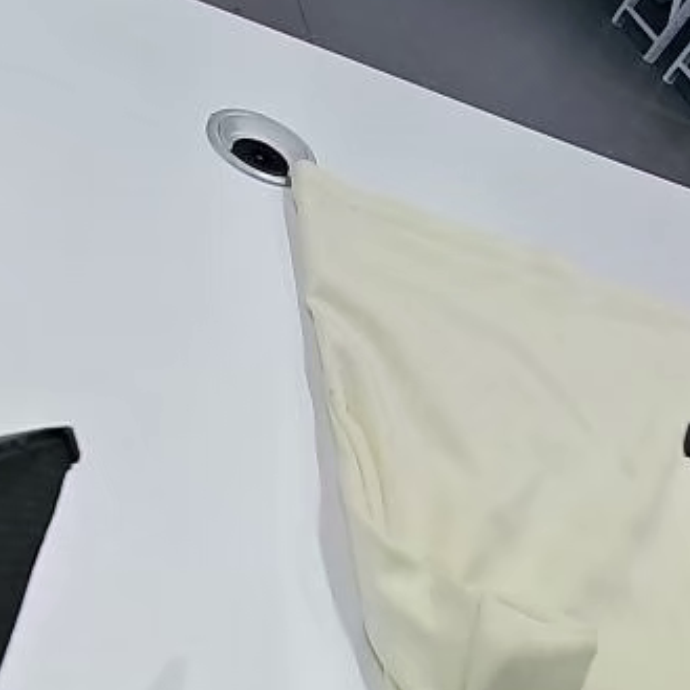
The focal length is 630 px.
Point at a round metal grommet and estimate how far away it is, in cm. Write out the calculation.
Pixel: (265, 149)
Endpoints: (213, 115), (293, 169)
Size in pixels = sqrt((293 - 213)^2 + (169 - 115)^2) = 97 px
True size ≈ 5.1 cm
Distance from the camera = focal length * true size / size in pixels = 630 * 5.1 / 97 = 33.1 cm
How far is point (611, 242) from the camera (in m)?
0.498
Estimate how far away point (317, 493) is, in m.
0.233
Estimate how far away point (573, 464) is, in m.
0.313
